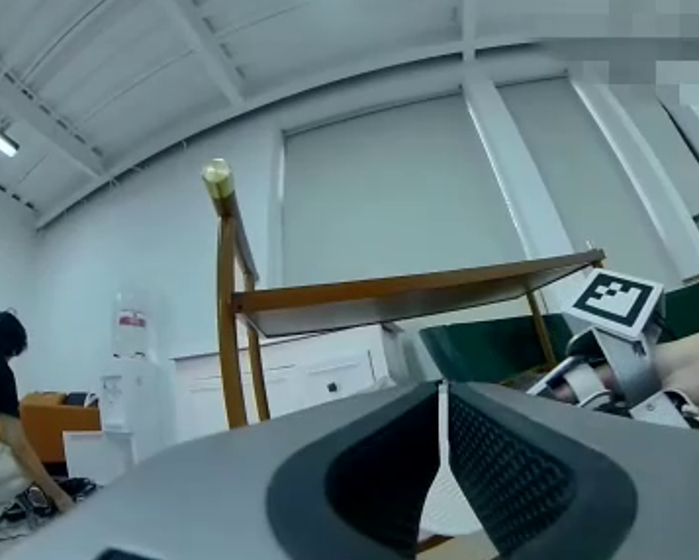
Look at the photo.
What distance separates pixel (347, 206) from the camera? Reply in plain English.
Measured from the camera, pixel (347, 206) is 216 cm away.

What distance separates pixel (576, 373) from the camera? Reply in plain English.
Measured from the camera, pixel (576, 373) is 17 cm away.

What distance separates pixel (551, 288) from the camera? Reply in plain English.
Measured from the camera, pixel (551, 288) is 142 cm away.

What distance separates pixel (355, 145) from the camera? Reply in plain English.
Measured from the camera, pixel (355, 145) is 230 cm away.

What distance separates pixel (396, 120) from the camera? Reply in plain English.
Measured from the camera, pixel (396, 120) is 225 cm away.

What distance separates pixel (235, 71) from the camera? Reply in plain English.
Measured from the camera, pixel (235, 71) is 223 cm away.

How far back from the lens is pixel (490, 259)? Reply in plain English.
Pixel (490, 259) sits 170 cm from the camera.

